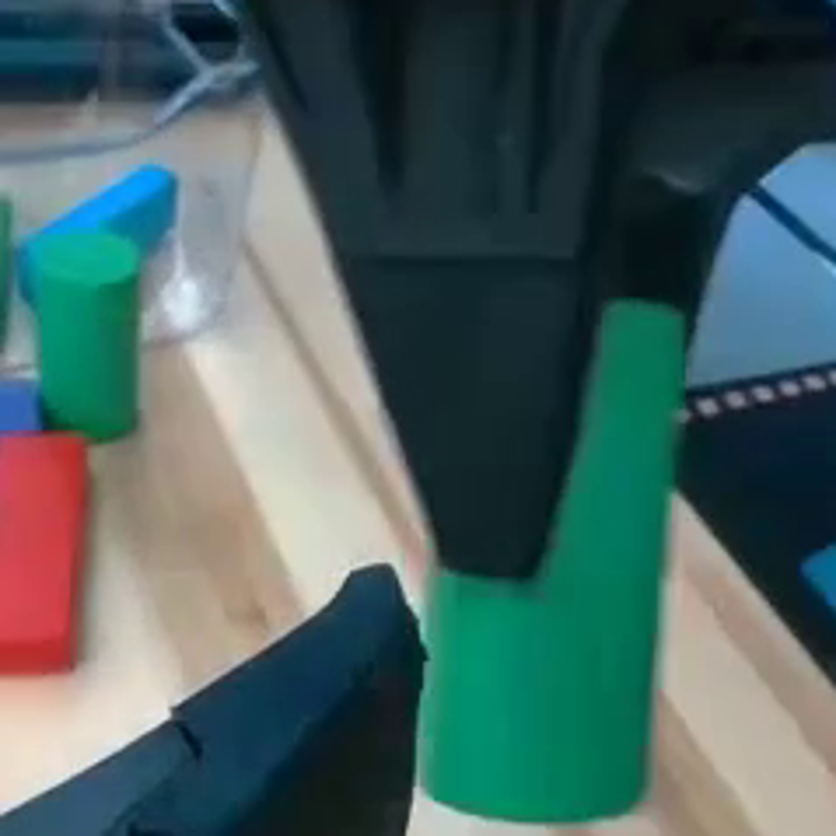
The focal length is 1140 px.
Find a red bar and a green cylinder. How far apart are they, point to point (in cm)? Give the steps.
Red bar: pixel (29, 561), depth: about 29.2 cm
Green cylinder: pixel (82, 260), depth: about 32.2 cm
Offset in the image plane: about 8.2 cm
Depth offset = 32.2 - 29.2 = 3.0 cm
Straight-line distance = sqrt(offset in the image plane^2 + depth offset^2) = sqrt(8.2^2 + 3.0^2) = 8.7 cm
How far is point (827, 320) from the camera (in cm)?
208.6
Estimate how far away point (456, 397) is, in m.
0.12
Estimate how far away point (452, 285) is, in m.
0.12
